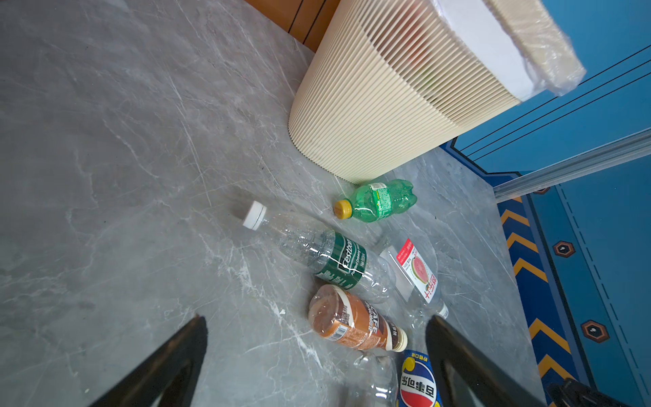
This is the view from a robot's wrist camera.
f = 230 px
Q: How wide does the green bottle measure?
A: Approximately 5.7 cm
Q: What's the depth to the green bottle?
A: Approximately 38.4 cm
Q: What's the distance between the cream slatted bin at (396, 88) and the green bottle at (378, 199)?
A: Approximately 17.6 cm
